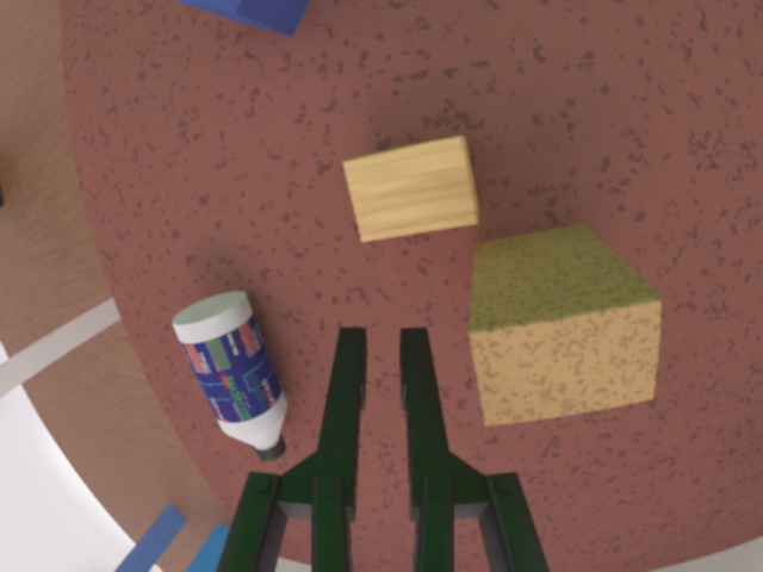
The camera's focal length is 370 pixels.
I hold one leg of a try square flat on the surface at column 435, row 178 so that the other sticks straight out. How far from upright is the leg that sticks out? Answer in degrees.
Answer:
~0°.
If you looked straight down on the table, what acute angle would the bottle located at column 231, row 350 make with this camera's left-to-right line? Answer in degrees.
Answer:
~77°.
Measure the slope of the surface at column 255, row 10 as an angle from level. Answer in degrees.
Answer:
~90°.
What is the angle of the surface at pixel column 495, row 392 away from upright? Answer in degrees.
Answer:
~90°.
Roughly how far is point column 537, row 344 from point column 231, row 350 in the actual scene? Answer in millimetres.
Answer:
~211 millimetres.
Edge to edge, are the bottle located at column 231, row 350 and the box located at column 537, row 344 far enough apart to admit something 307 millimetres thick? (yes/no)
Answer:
No.
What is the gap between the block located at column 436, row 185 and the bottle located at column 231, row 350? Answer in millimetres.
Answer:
~115 millimetres.
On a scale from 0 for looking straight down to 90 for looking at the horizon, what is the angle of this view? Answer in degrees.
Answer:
~26°.
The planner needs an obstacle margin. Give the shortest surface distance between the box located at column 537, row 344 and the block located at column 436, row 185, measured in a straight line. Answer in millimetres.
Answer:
~21 millimetres.
